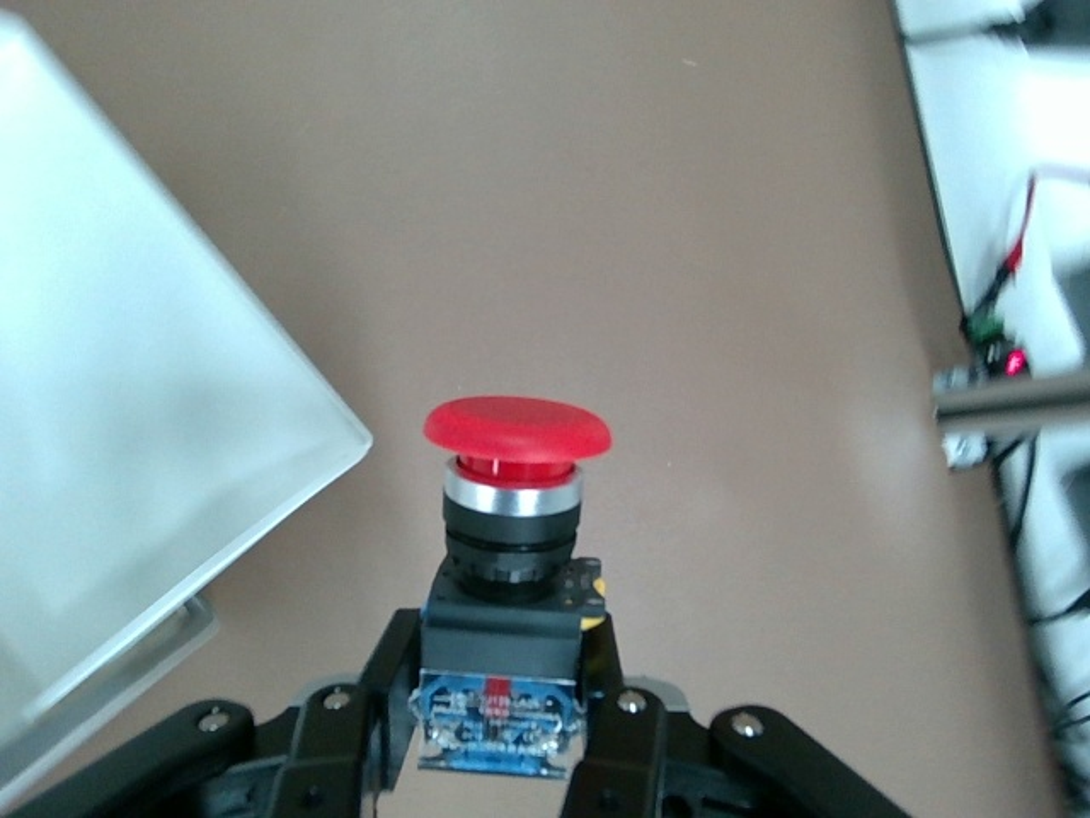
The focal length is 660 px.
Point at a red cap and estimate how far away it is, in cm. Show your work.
Position in the image: (513, 442)
Edge pixels: (431, 441), (610, 441)
Apparent size = 610 - 431 = 179 px
Physical size ≈ 3.8 cm
Distance = focal length · physical size / apparent size = 660 · 3.8 / 179 = 14.0 cm
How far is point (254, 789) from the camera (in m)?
0.104
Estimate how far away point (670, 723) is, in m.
0.116
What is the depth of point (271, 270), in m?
0.450
